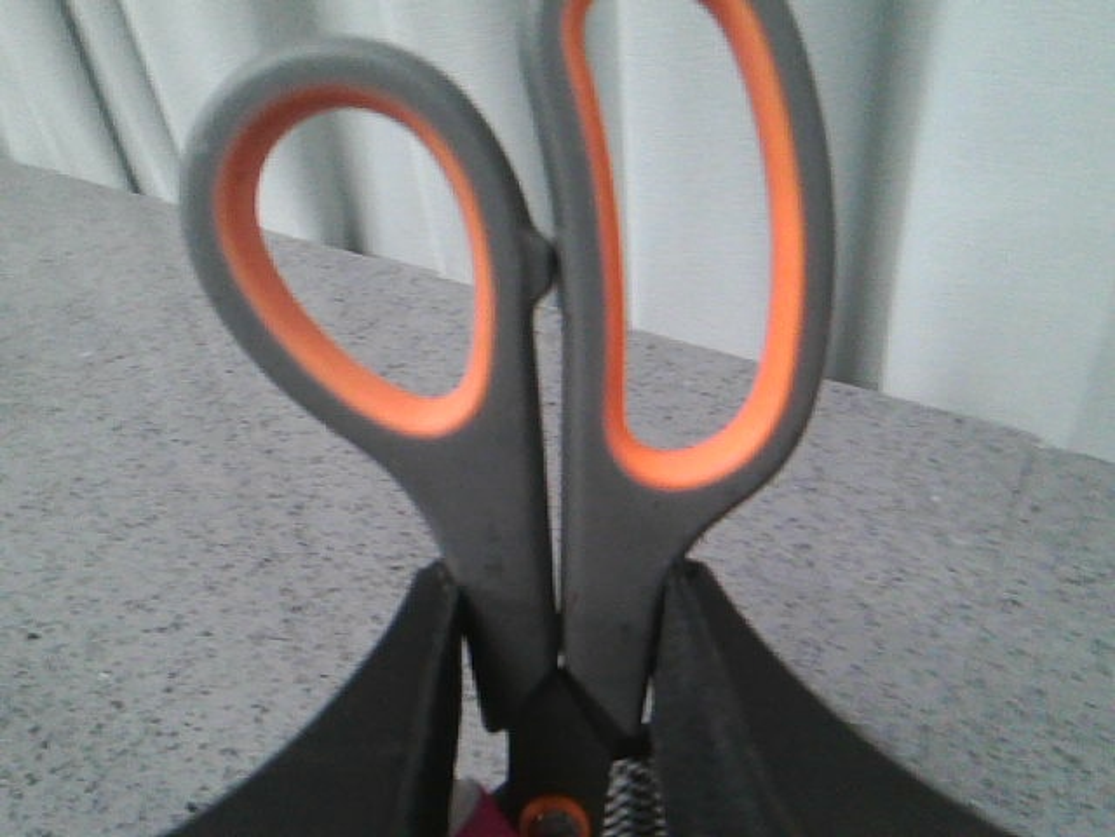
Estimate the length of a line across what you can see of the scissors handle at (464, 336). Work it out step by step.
Actual size ≈ 3.2 cm
Edge pixels: (330, 425), (550, 280)
Size in pixels = sqrt((550 - 330)^2 + (425 - 280)^2) = 263 px
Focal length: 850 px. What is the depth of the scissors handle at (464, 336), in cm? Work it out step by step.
Depth = focal length * actual size / size in pixels = 850 * 3.2 / 263 = 10.3 cm
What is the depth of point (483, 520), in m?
0.10
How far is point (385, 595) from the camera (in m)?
0.29
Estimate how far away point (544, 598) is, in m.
0.11
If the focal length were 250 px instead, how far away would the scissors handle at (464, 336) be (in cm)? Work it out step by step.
Depth = focal length * actual size / size in pixels = 250 * 3.2 / 263 = 3.0 cm
